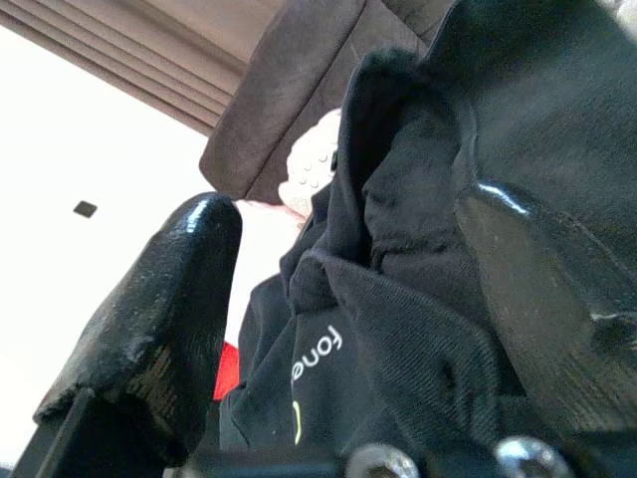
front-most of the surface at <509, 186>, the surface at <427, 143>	surface at <509, 186>
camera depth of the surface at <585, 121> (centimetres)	11.0
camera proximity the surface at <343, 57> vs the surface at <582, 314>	surface at <582, 314>
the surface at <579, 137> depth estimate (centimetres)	11.0
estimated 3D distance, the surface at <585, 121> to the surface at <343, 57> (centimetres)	92.3
